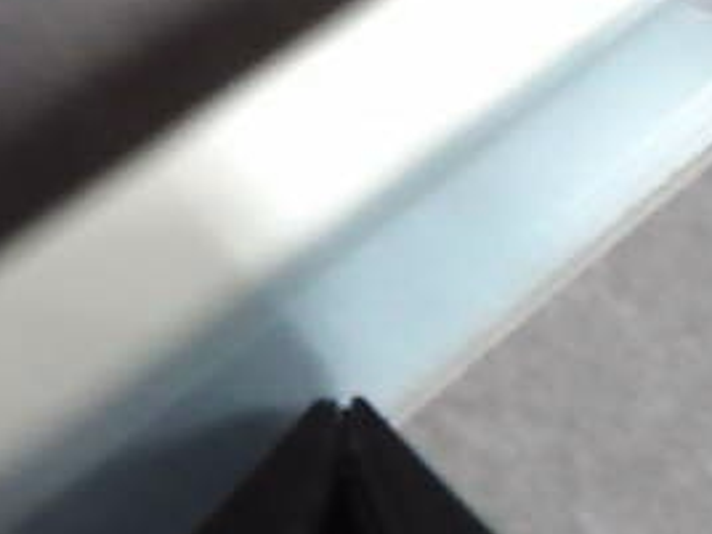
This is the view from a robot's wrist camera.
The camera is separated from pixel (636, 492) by 0.21 meters.
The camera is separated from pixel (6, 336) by 0.13 meters.
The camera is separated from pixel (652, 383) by 0.21 meters.
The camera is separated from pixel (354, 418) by 0.12 meters.
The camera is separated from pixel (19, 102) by 0.18 meters.
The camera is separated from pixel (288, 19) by 0.19 meters.
